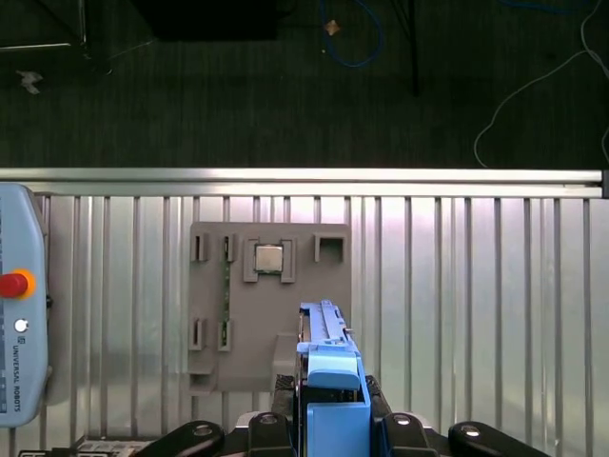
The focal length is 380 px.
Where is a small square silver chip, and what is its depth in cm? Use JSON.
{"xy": [267, 260], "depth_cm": 47.2}
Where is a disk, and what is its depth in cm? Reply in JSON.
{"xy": [333, 377], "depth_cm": 12.4}
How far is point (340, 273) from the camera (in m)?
0.486
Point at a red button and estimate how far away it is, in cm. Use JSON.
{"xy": [12, 285], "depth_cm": 42.9}
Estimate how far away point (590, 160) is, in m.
1.335
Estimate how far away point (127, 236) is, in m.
0.492
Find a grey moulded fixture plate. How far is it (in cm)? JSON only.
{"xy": [271, 313], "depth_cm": 48.1}
